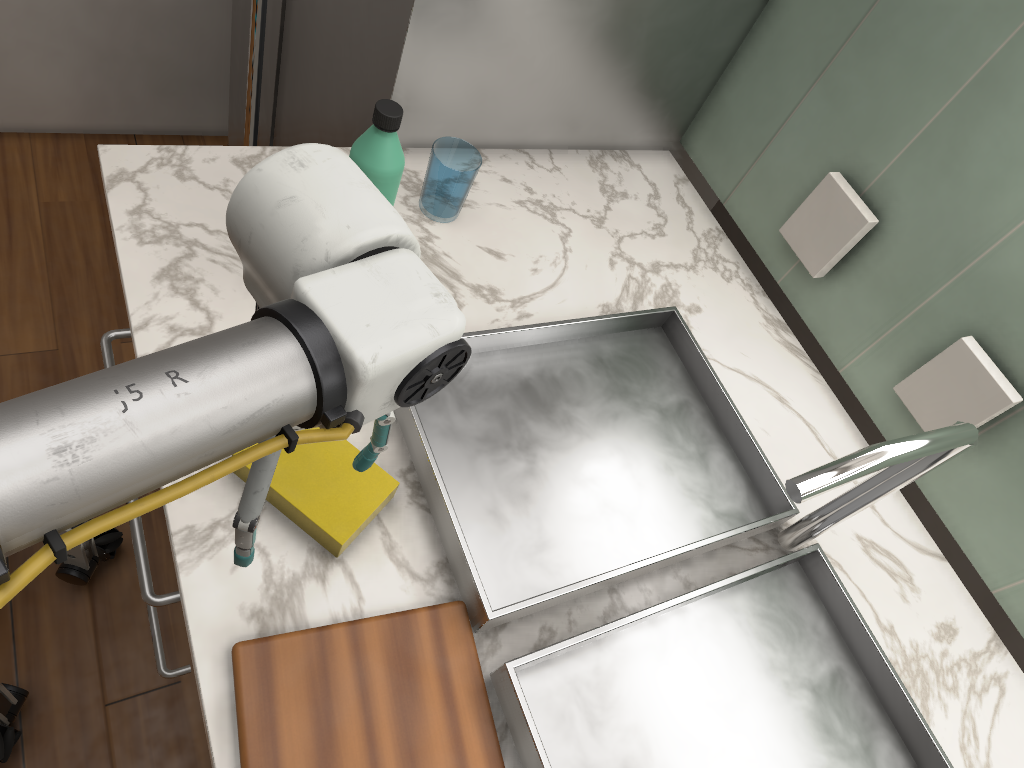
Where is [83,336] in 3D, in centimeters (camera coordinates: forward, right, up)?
(171.3, -102.5, 11.4)

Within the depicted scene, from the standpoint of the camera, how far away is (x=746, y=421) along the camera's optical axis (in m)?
1.011

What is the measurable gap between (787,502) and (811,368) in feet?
1.033

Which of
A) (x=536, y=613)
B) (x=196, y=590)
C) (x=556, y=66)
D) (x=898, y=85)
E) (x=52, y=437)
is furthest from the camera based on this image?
(x=556, y=66)

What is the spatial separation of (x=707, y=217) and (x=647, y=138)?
0.182m

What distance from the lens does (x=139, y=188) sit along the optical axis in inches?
34.61

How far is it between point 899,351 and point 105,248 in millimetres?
1847

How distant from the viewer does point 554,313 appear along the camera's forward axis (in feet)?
3.286

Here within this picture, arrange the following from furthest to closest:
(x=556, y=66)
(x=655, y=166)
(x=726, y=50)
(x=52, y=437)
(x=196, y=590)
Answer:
(x=655, y=166)
(x=726, y=50)
(x=556, y=66)
(x=196, y=590)
(x=52, y=437)

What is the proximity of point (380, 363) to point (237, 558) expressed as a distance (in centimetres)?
31.3

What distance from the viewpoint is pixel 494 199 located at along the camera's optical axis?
1094 millimetres

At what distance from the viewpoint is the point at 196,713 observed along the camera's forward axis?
1.369 meters

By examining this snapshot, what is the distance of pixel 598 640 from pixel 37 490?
2.007 feet

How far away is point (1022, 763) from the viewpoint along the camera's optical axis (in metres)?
0.849

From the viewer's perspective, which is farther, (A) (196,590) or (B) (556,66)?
(B) (556,66)

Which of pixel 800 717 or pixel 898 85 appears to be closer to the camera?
pixel 800 717

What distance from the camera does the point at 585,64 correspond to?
1.089 m

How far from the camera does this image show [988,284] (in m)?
0.905

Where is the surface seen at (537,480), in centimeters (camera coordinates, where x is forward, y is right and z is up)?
(83.1, 3.0, -11.2)

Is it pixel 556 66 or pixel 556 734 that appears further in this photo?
pixel 556 66

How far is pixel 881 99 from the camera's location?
0.989 meters

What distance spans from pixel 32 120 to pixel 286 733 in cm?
204.2

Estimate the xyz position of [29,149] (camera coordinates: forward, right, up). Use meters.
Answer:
(1.960, -1.320, 0.642)
